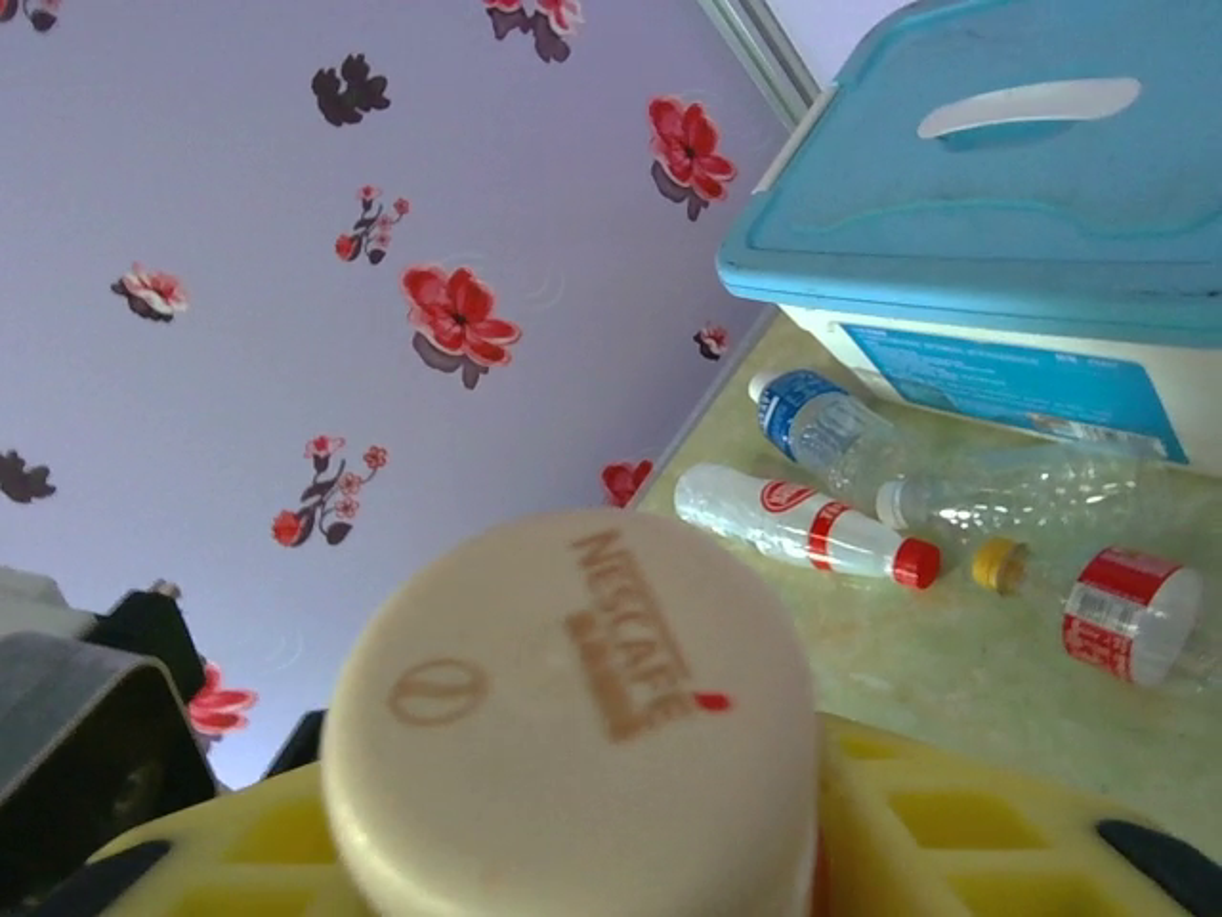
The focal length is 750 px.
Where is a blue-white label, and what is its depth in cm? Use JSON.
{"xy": [1072, 396], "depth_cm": 39.4}
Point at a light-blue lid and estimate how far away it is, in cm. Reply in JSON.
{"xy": [1075, 228], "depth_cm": 31.8}
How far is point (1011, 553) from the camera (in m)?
0.41
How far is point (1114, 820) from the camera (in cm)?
6.3
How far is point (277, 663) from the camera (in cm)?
66.0
